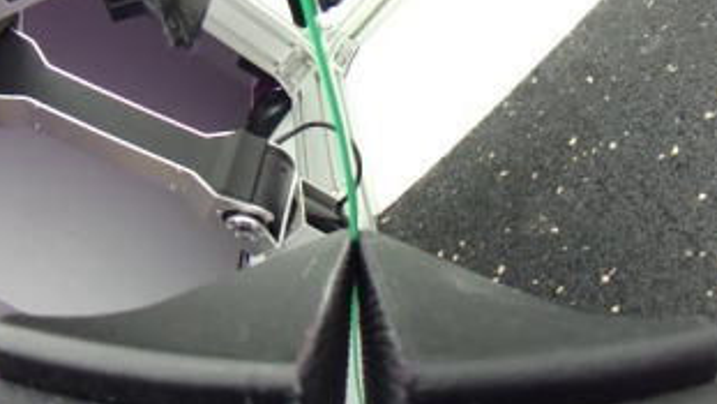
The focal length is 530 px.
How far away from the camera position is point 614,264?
0.29 meters

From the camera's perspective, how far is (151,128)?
1.371ft

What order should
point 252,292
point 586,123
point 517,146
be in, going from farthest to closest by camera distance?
point 517,146, point 586,123, point 252,292

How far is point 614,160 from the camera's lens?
32.4 cm

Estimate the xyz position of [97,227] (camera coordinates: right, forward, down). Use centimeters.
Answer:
(-83.0, 154.2, 11.0)

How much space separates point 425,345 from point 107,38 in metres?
2.55

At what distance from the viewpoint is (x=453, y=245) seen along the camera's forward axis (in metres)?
0.41

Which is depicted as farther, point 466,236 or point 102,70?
point 102,70

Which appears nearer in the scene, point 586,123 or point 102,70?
point 586,123

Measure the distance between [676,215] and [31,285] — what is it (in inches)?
58.37

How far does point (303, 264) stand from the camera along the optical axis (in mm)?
85

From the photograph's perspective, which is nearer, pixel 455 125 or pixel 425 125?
pixel 455 125

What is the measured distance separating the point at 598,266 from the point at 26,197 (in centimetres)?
159.9

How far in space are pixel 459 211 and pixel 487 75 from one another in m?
0.15

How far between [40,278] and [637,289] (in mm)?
1471

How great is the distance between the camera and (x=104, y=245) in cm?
152.9

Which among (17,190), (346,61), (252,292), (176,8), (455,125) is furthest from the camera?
(17,190)

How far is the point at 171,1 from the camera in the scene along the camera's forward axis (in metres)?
0.09

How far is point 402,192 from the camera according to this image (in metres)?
0.51

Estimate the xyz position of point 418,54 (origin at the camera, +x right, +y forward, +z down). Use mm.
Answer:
(73, 617, -178)

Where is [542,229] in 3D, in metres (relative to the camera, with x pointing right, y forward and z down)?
(0.127, 0.351, 0.022)

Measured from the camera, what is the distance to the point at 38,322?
43mm

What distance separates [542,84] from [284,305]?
394mm
